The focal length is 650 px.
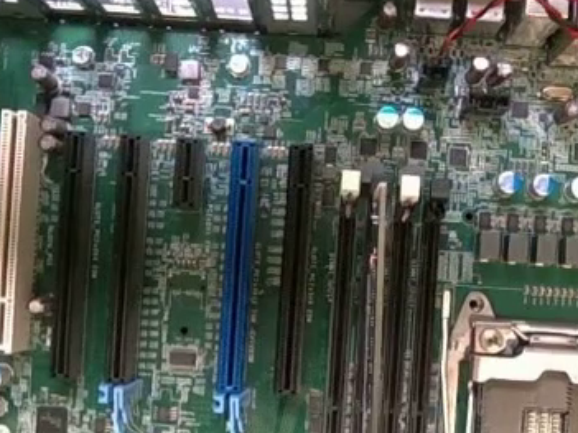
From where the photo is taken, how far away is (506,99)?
0.233 meters

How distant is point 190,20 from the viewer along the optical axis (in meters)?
0.246

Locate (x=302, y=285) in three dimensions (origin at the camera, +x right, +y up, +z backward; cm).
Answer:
(0.5, -2.5, -23.0)

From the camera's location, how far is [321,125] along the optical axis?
24.5 cm

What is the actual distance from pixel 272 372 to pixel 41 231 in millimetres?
100

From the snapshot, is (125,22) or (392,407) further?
(125,22)

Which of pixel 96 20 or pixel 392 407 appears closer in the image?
pixel 392 407

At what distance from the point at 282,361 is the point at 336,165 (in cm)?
7.4

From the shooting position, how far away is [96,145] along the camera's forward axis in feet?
0.811

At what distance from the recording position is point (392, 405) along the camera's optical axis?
0.229 meters

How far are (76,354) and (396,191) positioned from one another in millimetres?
130

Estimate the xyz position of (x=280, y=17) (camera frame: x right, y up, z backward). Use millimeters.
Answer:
(-3, 69, -234)

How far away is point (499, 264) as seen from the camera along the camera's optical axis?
235 millimetres

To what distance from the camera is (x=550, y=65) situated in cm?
24.1

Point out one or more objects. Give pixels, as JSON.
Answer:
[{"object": "ram", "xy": [379, 313]}]

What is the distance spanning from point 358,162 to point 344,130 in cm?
1.3

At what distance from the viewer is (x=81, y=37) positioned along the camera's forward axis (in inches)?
9.94
